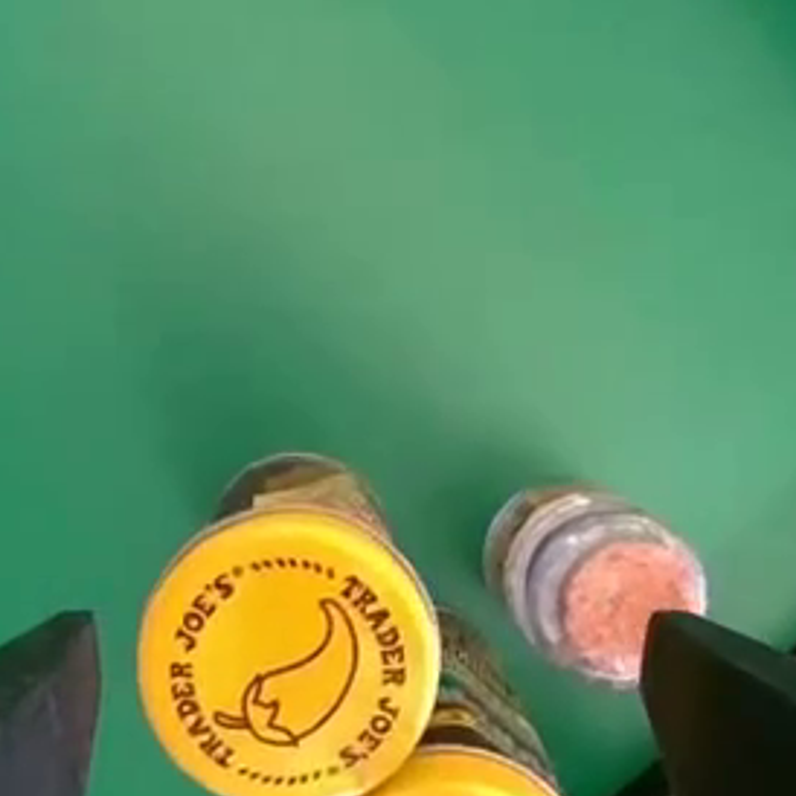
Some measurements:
For the yellow-lidded jar at (289, 640) to reach the small spice jar at (594, 567), which depth direction relative to the camera is needed: farther or closer?
A) closer B) farther
B
Given the small spice jar at (594, 567), is the yellow-lidded jar at (289, 640) left or right of it in the image?
A) left B) right
A
Is the 20 millimetres opening of the gripper too small for the yellow-lidded jar at (289, 640)?
A) Yes B) No
A
